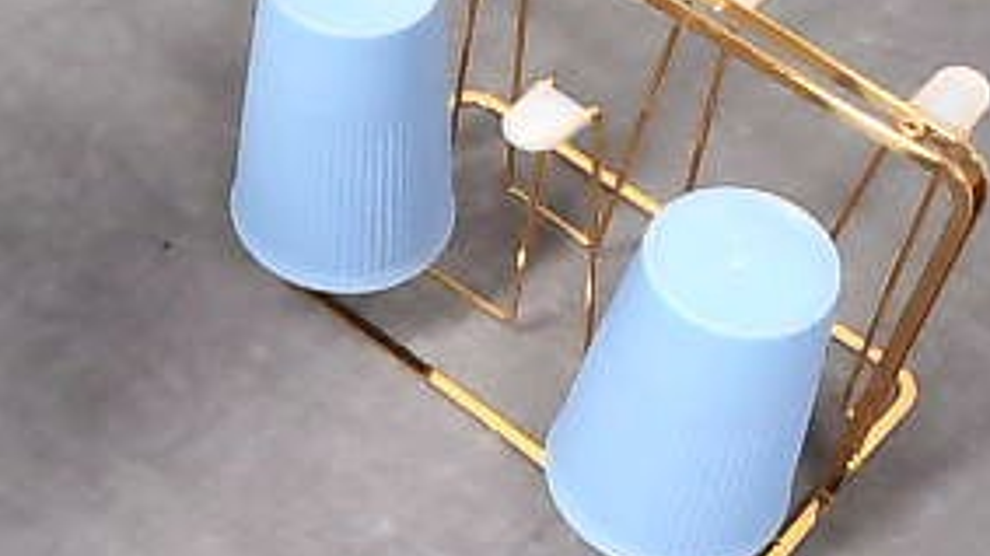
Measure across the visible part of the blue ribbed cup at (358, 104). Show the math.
True span ≈ 6.5 cm
Endpoints: (246, 104), (446, 104)
Span in the image = 446 - 246 = 200 px
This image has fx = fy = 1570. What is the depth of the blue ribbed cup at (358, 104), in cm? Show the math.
Distance = focal length × true span / span in the image = 1570 × 6.5 / 200 = 51.0 cm
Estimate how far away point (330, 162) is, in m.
0.51
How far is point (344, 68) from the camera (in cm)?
48.3
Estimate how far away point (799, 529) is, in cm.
56.0
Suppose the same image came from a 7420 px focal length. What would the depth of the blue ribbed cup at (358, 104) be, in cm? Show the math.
Distance = focal length × true span / span in the image = 7420 × 6.5 / 200 = 241.2 cm
